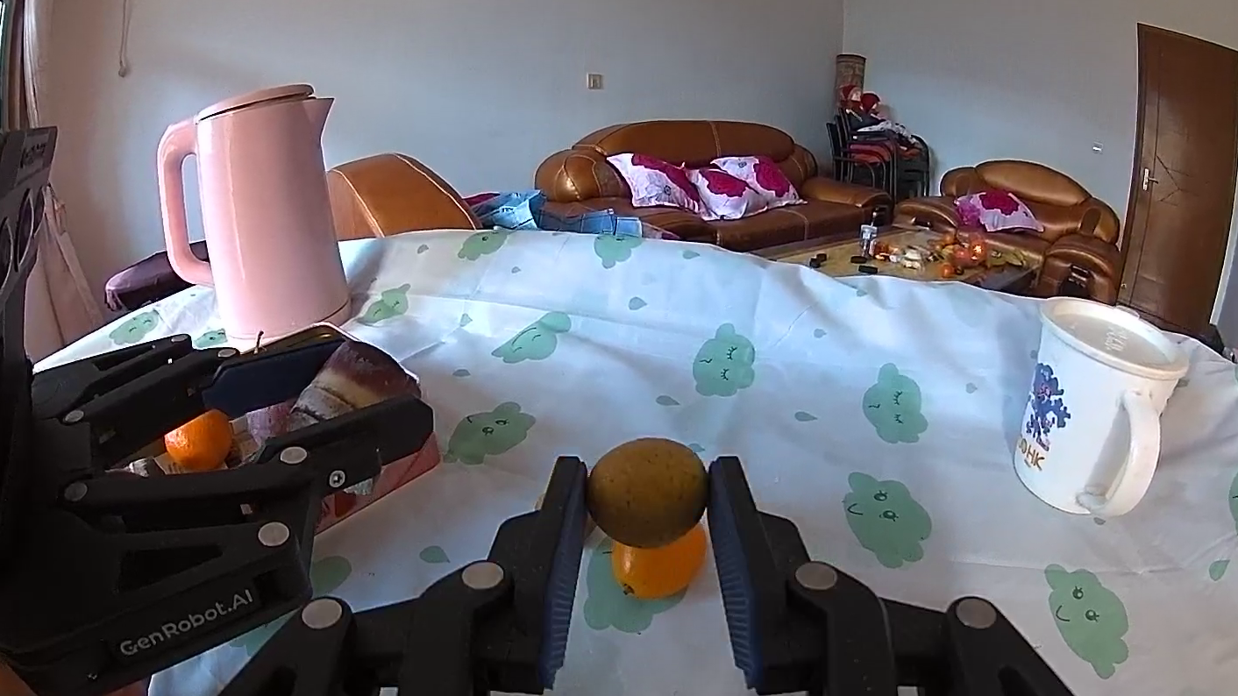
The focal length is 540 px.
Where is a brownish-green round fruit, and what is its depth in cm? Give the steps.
Position in the image: (648, 491)
Edges: (647, 438), (647, 548)
Size in pixels = 548 - 438 = 110 px
Real size ≈ 2.4 cm
Depth = focal length * real size / size in pixels = 540 * 2.4 / 110 = 11.8 cm
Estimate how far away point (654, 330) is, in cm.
40.2
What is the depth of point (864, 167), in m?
3.61
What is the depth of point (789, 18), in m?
3.54
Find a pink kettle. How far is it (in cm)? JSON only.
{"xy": [273, 270], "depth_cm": 38.5}
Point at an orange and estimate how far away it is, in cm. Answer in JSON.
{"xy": [648, 574], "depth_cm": 18.6}
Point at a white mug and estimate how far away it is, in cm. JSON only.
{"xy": [1067, 467], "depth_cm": 20.9}
